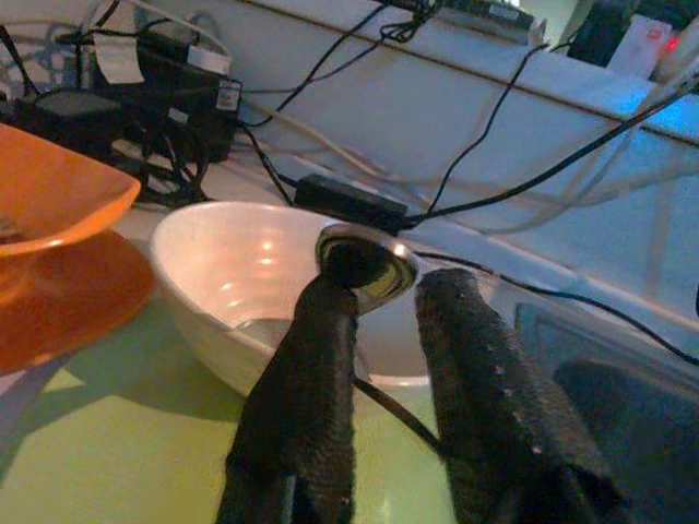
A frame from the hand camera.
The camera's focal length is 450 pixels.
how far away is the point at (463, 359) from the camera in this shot 6.9 centimetres
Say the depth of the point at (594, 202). 45.6 centimetres
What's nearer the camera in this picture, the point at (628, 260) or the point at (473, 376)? The point at (473, 376)
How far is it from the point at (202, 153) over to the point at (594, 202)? 40.3 centimetres
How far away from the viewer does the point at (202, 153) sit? 43.4 centimetres
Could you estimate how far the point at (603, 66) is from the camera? 47.1 centimetres
